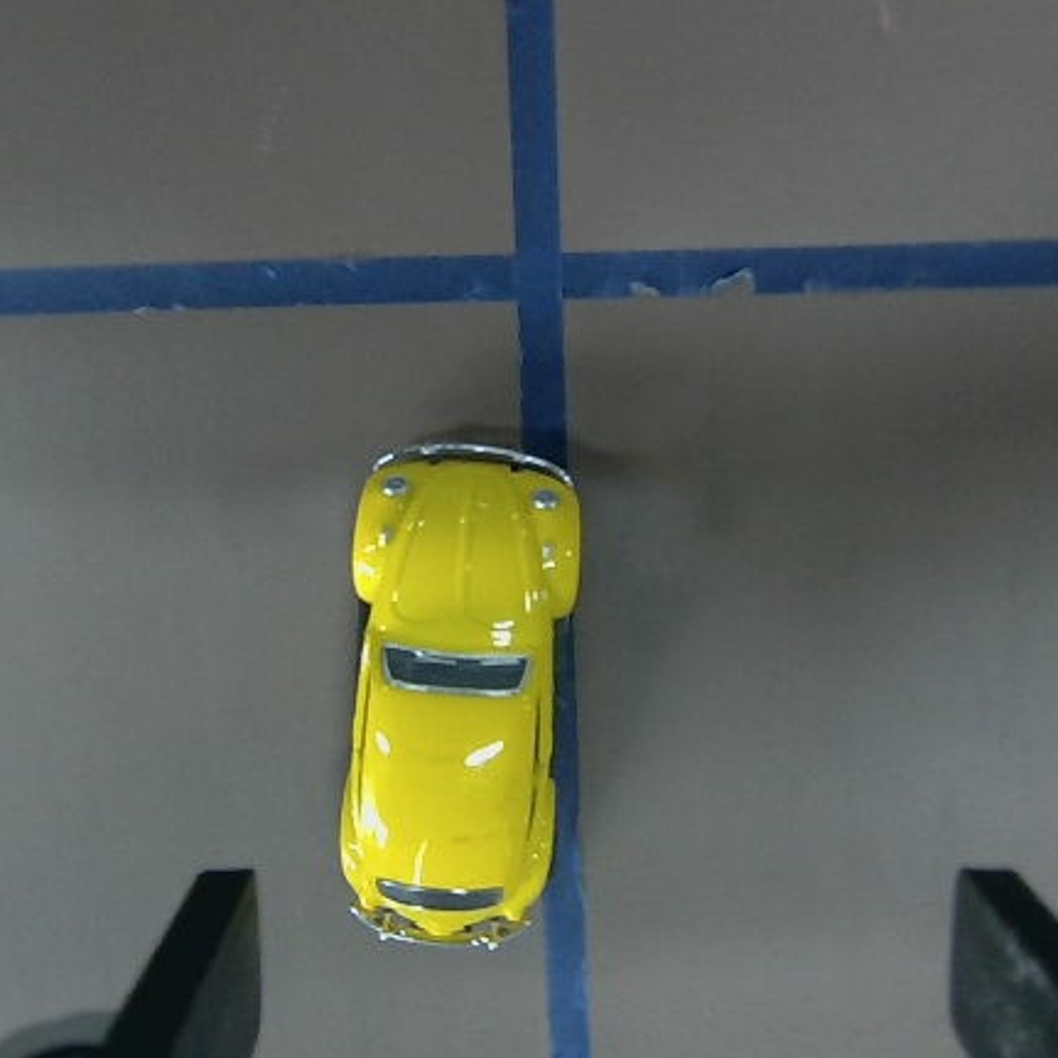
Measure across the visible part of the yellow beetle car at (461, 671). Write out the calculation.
Actual size ≈ 10.8 cm
Edges: (449, 944), (471, 446)
Apparent size = sqrt((471 - 449)^2 + (944 - 446)^2) = 498 px
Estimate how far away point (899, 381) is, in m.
0.247
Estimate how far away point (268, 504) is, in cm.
25.3
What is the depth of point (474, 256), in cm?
24.3
